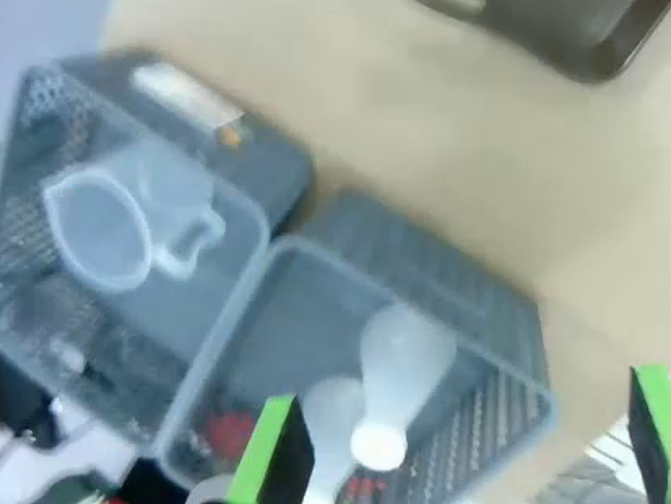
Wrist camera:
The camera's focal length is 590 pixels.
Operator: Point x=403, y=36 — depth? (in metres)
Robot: 0.407 metres
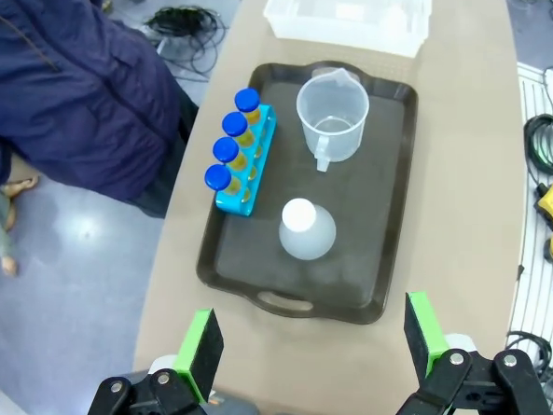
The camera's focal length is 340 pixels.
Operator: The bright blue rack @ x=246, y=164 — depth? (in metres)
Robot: 0.488 metres
